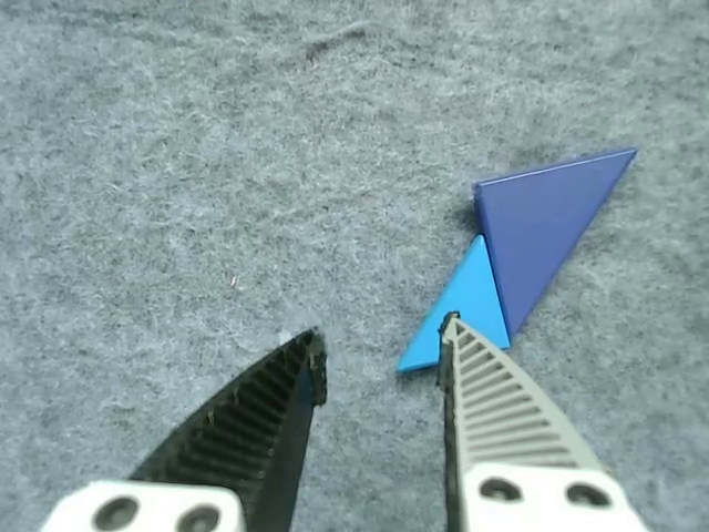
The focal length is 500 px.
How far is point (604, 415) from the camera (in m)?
0.153
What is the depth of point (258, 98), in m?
0.161
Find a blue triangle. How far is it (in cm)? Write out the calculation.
Pixel: (535, 215)
Edge pixels: (483, 183), (574, 244)
Apparent size = sqrt((574 - 483)^2 + (244 - 183)^2) = 110 px
Actual size ≈ 3.2 cm
Distance from the camera = focal length * actual size / apparent size = 500 * 3.2 / 110 = 14.5 cm
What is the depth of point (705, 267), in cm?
15.1
